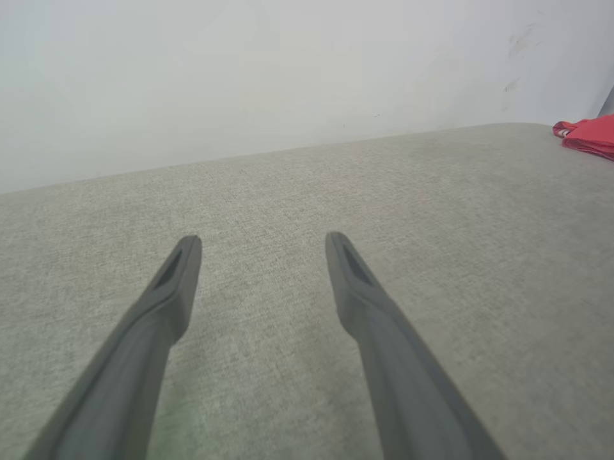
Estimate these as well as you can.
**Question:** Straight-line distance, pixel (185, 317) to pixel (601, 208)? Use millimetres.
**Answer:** I get 316 millimeters.

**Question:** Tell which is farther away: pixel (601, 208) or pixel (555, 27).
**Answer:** Pixel (555, 27) is deeper.

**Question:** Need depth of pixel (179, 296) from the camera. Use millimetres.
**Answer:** 82 millimeters.

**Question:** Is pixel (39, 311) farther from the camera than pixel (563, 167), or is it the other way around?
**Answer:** Pixel (563, 167) is more distant.

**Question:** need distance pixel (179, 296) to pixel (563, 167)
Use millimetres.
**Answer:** ~388 millimeters

